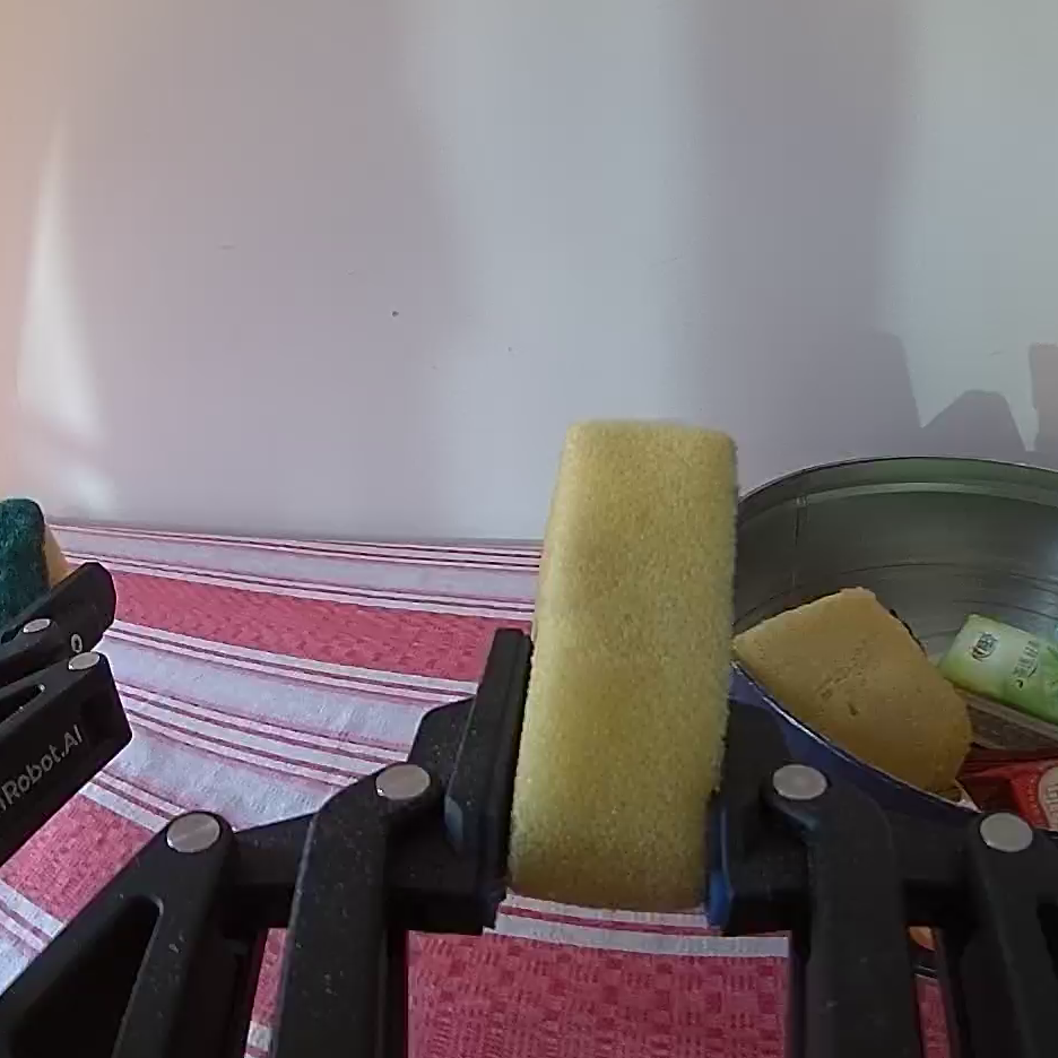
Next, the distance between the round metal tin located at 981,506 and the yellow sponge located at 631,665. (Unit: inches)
10.2 inches
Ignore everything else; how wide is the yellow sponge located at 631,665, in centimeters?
2.5 centimeters
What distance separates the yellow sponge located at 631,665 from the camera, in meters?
0.083 meters
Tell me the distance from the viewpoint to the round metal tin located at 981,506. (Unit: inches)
11.0 inches
